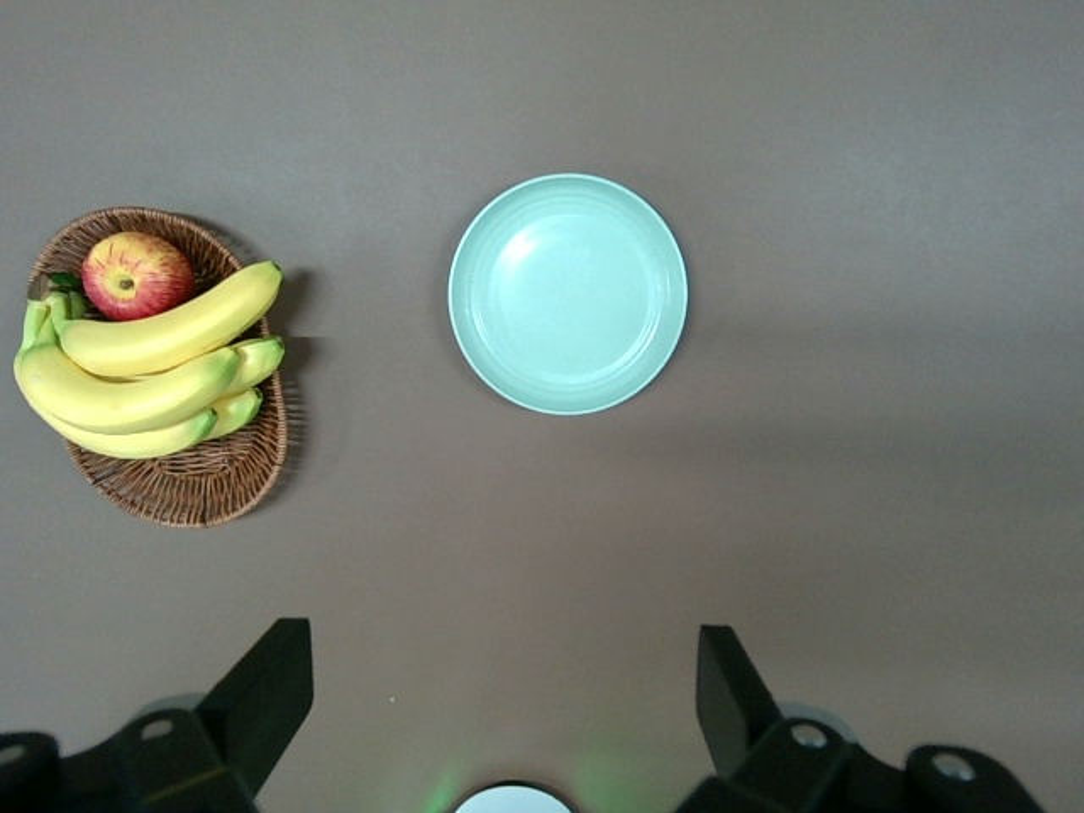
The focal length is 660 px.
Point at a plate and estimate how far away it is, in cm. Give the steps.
Position in the image: (566, 287)
Edge pixels: (568, 175), (568, 414)
Apparent size = 414 - 175 = 239 px
Real size ≈ 19.8 cm
Depth = focal length * real size / apparent size = 660 * 19.8 / 239 = 54.7 cm
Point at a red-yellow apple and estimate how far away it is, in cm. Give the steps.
Position in the image: (138, 275)
Edge pixels: (90, 297), (179, 252)
Apparent size = sqrt((179 - 90)^2 + (297 - 252)^2) = 100 px
Real size ≈ 7.4 cm
Depth = focal length * real size / apparent size = 660 * 7.4 / 100 = 48.8 cm
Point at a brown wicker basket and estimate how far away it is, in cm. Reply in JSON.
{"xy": [209, 483], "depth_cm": 60.7}
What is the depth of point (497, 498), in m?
0.61
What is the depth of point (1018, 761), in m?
0.67
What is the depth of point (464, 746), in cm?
68.2
